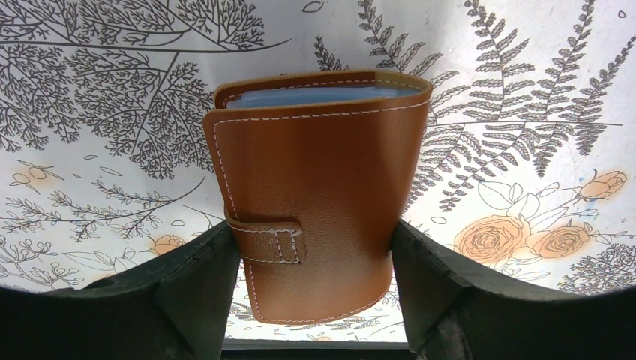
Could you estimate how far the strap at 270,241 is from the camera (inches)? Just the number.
4.7
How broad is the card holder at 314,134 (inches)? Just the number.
2.7
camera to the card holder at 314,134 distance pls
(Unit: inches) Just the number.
3.9
